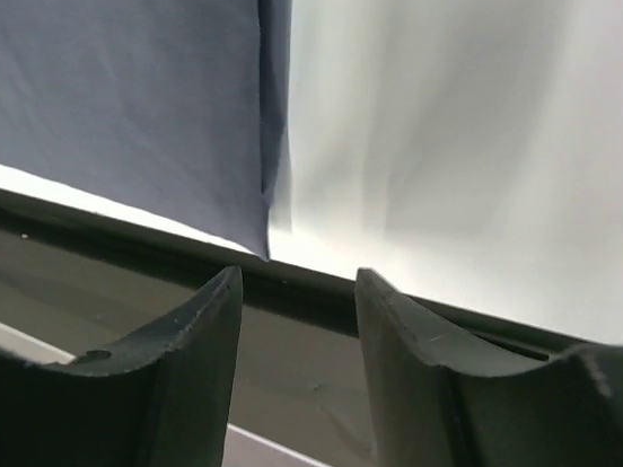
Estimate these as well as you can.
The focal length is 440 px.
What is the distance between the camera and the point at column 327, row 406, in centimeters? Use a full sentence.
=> From the viewpoint of this photo, the point at column 327, row 406 is 21.5 cm away.
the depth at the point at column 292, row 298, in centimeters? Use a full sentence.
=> The distance from the camera to the point at column 292, row 298 is 19.4 cm.
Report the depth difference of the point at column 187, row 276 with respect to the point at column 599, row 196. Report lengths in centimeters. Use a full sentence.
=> Seen from the camera, the point at column 187, row 276 lies further off than the point at column 599, row 196 by about 8.6 cm.
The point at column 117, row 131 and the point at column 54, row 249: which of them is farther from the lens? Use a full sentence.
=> For the point at column 117, row 131 versus the point at column 54, row 249, the deeper object is the point at column 54, row 249.
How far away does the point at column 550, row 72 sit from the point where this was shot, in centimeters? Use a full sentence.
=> The distance between the camera and the point at column 550, row 72 comes out to 11.4 cm.
